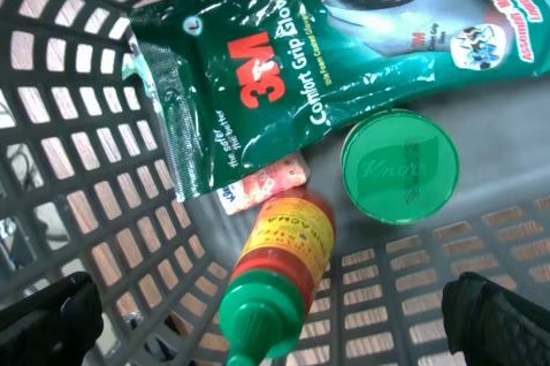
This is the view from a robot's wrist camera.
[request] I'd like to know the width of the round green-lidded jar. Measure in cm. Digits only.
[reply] 6.5
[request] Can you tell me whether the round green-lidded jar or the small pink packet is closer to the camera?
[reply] round green-lidded jar
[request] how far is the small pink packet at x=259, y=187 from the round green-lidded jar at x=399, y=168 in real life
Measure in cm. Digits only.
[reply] 11.7
